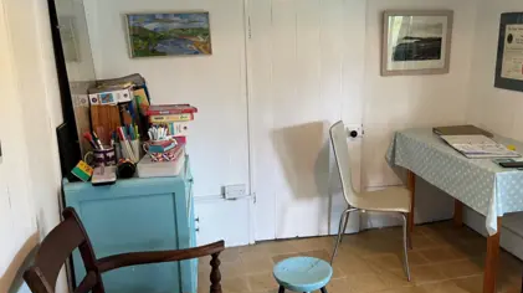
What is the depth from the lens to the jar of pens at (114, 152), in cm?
231.8
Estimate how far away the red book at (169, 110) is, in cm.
254.7
